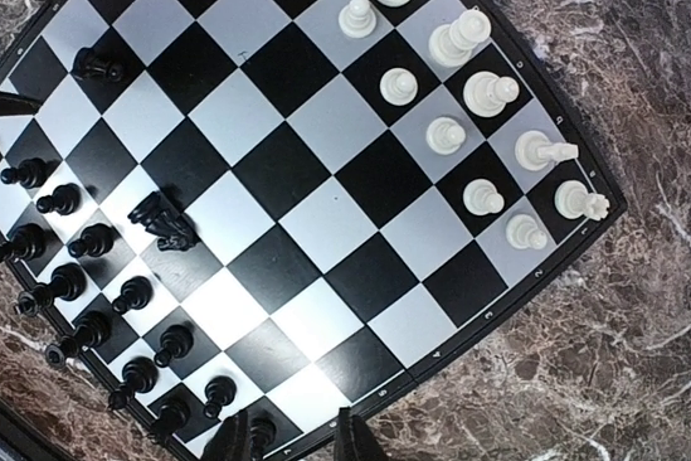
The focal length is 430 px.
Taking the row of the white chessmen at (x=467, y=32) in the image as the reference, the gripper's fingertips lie below it.
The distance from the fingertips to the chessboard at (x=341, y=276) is 10.5cm.
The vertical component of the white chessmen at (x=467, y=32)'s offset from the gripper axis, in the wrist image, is 8.7cm up.
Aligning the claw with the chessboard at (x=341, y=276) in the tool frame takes 2.2cm right and 2.1cm down.
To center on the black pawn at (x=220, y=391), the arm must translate left.
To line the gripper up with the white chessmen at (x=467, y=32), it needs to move 6.1cm right.
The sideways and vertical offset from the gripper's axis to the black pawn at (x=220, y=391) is 3.6cm left and 7.9cm down.
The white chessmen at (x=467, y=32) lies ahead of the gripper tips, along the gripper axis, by 8.7cm.
